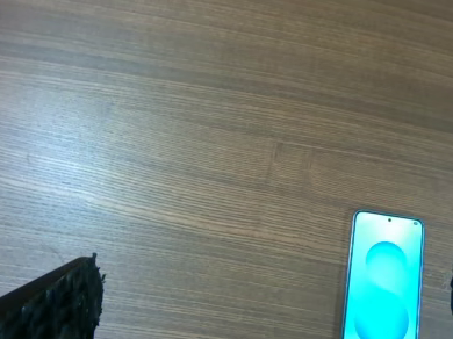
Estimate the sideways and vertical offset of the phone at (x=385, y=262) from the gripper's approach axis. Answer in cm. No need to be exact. 10cm right, then 18cm down
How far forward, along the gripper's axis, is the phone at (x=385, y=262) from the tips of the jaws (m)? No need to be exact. 0.20m
